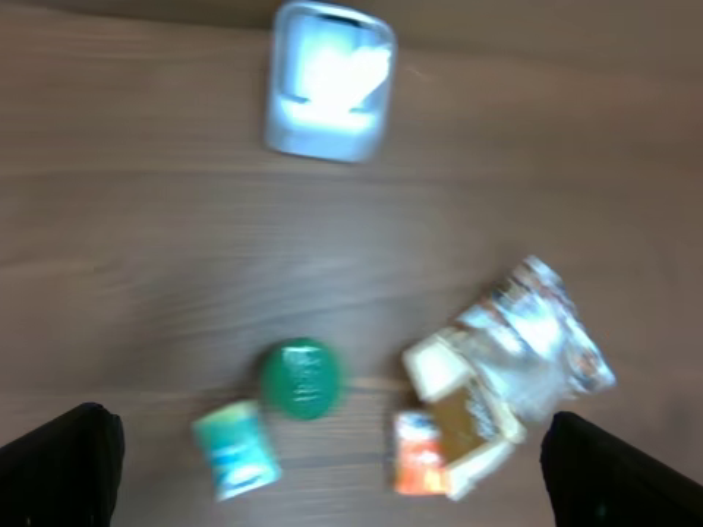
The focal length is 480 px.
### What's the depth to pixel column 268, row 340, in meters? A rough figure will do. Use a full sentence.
Along the camera's viewing axis, pixel column 268, row 340 is 0.46 meters out.

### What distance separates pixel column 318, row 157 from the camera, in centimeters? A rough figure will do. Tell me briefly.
Pixel column 318, row 157 sits 50 centimeters from the camera.

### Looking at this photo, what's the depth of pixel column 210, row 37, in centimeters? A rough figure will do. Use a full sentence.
Along the camera's viewing axis, pixel column 210, row 37 is 50 centimeters out.

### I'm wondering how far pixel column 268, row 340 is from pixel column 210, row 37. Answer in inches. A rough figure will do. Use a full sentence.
The real-world distance between pixel column 210, row 37 and pixel column 268, row 340 is approximately 13 inches.

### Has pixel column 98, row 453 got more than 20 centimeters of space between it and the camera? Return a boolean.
False

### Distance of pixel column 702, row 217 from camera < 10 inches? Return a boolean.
False

